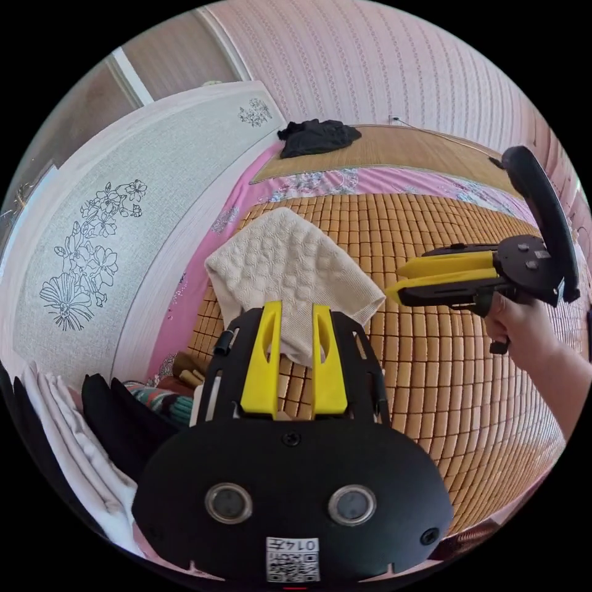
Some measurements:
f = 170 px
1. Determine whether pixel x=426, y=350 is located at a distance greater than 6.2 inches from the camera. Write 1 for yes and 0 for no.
1
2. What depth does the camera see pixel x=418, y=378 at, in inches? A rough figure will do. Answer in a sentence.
The camera is separated from pixel x=418, y=378 by 8 inches.
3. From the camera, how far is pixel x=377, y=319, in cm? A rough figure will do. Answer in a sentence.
From the lens, pixel x=377, y=319 is about 24 centimetres away.
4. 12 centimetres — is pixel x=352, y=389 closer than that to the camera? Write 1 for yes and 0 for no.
1
